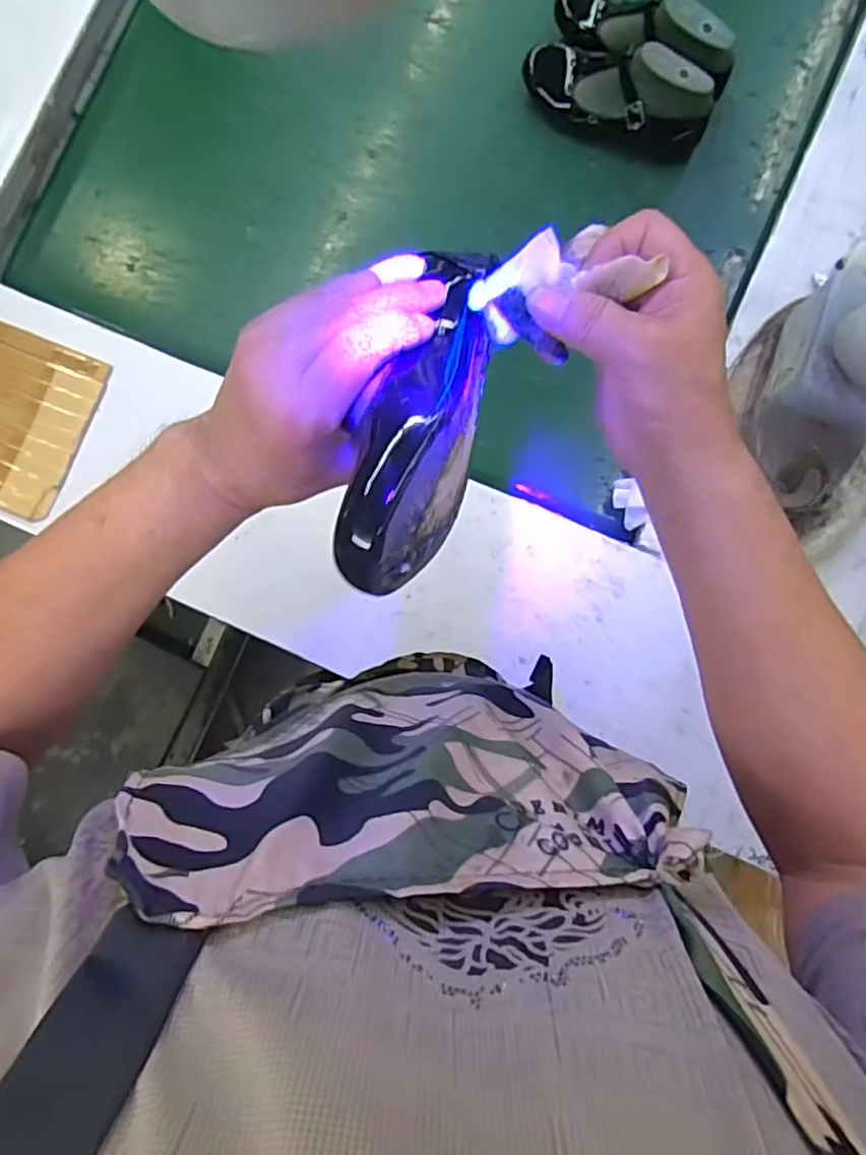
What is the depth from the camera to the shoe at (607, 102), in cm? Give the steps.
Opposite edges: (523, 63), (712, 114)
Physical size parallel to the image plane ≈ 22.2 cm
Size in the image = sqrt((712 - 523)^2 + (114 - 63)^2) = 196 px
Focal length ≈ 650 px
Distance = focal length * physical size / size in the image = 650 * 22.2 / 196 = 73.6 cm
